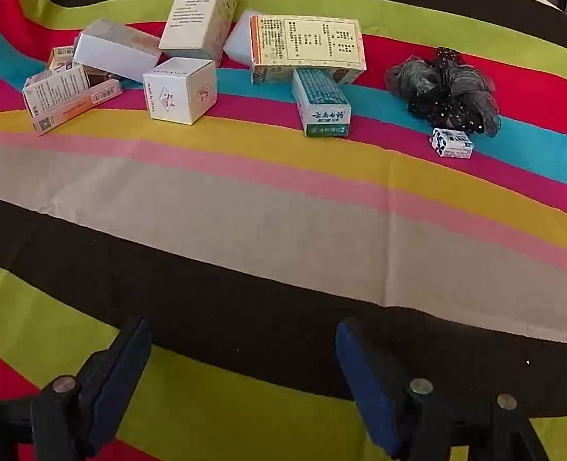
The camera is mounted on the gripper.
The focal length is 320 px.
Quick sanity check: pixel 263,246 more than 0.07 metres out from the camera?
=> yes
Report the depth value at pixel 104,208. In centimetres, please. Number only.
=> 16.2
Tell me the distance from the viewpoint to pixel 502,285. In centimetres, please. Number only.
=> 14.7
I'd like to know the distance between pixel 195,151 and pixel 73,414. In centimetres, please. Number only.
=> 17.3
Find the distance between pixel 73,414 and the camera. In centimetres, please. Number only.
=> 5.7
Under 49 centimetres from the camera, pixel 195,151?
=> yes
